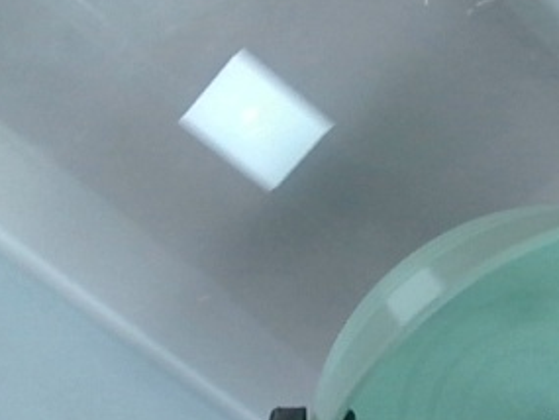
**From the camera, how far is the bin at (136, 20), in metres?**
Its depth is about 0.280 metres.

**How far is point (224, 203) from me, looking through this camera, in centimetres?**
Somewhere near 30.6 centimetres.

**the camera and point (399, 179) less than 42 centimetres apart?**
Yes.

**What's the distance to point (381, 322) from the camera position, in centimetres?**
I'd estimate 14.8 centimetres.

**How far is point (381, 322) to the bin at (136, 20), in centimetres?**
roughly 17.6 centimetres

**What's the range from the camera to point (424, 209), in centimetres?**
Close to 30.4 centimetres.

